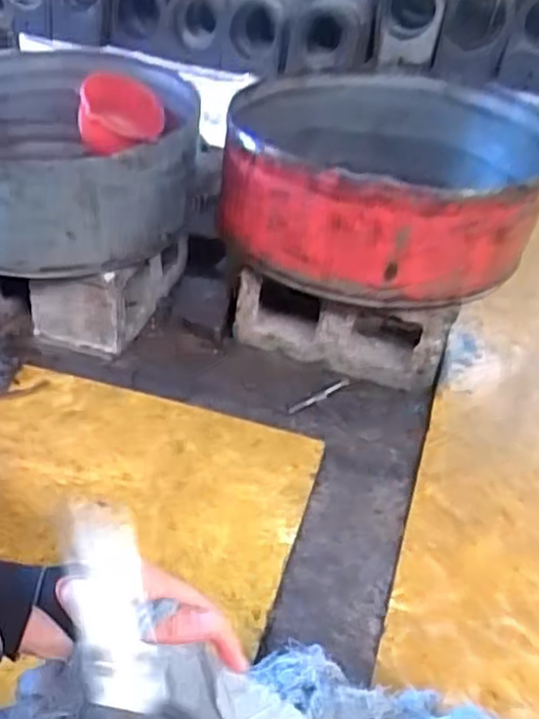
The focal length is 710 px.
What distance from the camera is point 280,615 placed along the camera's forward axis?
92.7 cm

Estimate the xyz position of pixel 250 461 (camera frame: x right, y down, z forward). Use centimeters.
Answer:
(-3.3, 16.9, 114.8)

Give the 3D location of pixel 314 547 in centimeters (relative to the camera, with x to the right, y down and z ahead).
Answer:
(6.6, 27.9, 103.3)

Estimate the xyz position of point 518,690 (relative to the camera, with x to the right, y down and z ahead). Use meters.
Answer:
(0.311, 0.417, 0.891)

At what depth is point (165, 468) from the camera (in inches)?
44.34

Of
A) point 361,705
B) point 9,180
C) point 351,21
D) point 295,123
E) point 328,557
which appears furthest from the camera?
point 351,21

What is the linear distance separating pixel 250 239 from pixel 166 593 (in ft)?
3.114

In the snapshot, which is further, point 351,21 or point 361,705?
point 351,21

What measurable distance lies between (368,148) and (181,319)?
46.6 cm

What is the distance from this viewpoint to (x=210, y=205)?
5.760 feet

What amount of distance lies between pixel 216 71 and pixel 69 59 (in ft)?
3.782

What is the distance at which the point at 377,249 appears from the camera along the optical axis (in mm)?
1155

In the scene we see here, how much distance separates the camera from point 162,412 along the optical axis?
121.7 cm

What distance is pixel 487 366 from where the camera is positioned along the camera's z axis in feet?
4.661

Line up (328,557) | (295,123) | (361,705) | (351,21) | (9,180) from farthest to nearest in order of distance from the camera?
1. (351,21)
2. (295,123)
3. (9,180)
4. (328,557)
5. (361,705)

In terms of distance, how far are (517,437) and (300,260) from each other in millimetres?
474

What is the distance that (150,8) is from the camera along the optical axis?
101.83 inches

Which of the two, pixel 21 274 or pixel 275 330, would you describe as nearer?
pixel 21 274

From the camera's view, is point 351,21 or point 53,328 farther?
point 351,21

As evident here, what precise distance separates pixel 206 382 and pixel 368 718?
0.719 meters

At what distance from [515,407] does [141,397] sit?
2.176 ft

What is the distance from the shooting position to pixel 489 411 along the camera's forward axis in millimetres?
1317

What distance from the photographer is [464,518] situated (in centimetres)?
110.6
